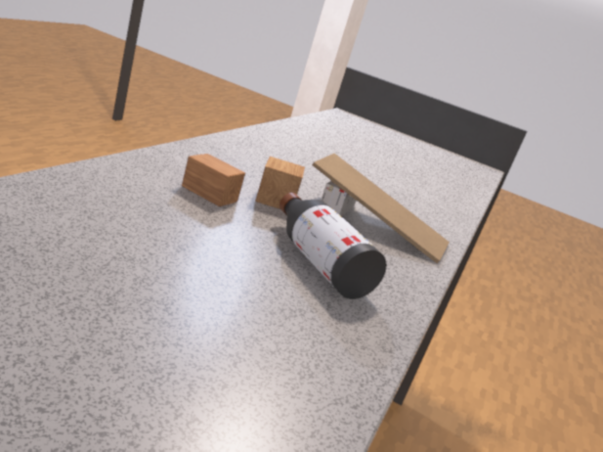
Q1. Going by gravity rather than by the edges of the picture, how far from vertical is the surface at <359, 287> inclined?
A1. 0 deg

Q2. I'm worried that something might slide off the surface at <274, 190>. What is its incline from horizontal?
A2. 90 deg

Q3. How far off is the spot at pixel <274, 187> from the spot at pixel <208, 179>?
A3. 10 cm

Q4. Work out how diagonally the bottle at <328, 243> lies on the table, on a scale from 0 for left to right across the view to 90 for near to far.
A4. 61 deg

